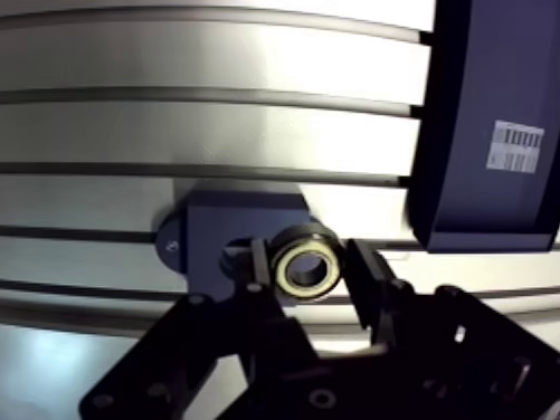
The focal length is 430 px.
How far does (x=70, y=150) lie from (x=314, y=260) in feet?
0.571

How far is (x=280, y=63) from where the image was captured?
0.808 feet

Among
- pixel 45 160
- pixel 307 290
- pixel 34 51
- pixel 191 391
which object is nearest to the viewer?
pixel 191 391

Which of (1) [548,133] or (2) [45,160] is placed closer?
(2) [45,160]

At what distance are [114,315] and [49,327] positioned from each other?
5.6 cm

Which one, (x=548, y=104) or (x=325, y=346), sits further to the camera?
(x=325, y=346)

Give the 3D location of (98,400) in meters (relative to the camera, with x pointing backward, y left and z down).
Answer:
(-0.083, 0.039, 0.043)

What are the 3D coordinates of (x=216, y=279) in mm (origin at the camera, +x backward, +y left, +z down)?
(-276, 41, 46)

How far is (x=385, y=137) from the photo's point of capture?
0.275 m

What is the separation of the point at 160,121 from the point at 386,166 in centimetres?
15.0

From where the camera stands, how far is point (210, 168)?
0.901ft

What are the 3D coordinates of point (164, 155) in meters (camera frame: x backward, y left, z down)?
(-0.262, 0.072, -0.034)

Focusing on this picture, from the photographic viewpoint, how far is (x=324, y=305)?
1.083 feet

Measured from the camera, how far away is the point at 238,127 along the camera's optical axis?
26.1cm

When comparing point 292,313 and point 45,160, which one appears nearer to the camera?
point 45,160

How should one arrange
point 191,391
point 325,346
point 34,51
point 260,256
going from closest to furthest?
point 191,391 → point 260,256 → point 34,51 → point 325,346

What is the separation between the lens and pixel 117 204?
10.69 inches

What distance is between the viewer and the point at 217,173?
0.907ft

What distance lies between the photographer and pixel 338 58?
24.9cm

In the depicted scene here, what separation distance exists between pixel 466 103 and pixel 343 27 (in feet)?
0.317

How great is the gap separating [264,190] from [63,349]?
209 millimetres

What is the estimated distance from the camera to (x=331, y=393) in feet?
0.274

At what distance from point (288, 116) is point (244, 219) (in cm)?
6.9
